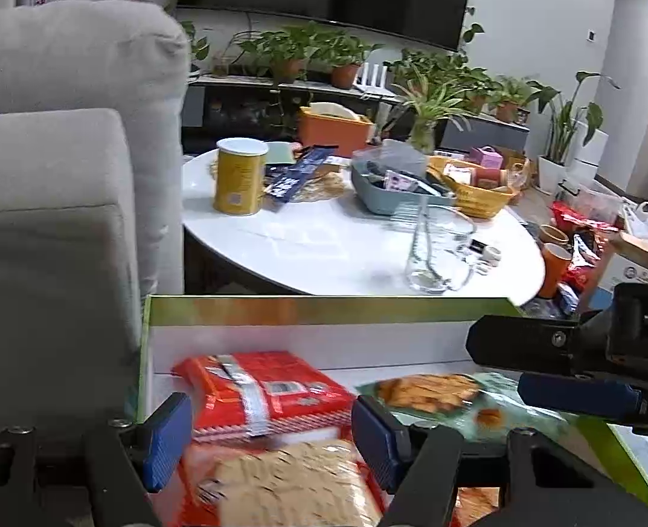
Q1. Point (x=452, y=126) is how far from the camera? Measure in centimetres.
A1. roughly 242.1 cm

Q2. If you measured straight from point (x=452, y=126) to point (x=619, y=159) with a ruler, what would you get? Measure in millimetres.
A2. roughly 2264 mm

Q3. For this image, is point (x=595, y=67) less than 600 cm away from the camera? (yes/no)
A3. yes

